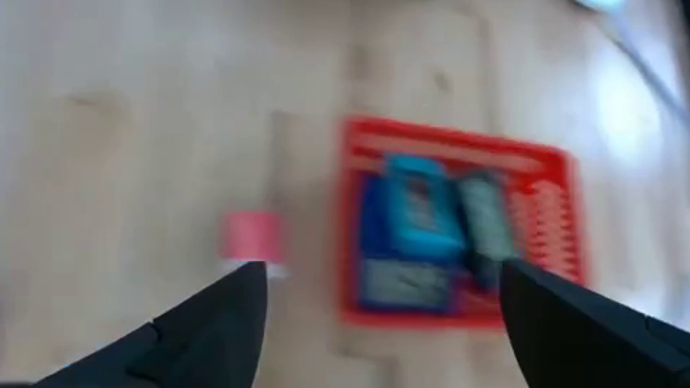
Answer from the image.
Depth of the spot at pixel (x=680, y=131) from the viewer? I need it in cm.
around 42.0cm
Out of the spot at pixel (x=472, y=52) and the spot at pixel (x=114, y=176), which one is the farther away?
the spot at pixel (x=472, y=52)
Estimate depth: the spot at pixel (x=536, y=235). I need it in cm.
around 30.4cm
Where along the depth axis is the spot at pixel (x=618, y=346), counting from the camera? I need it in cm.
around 6.8cm
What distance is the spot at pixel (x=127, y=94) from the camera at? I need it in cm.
around 28.7cm
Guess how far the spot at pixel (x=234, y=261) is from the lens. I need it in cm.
around 24.9cm
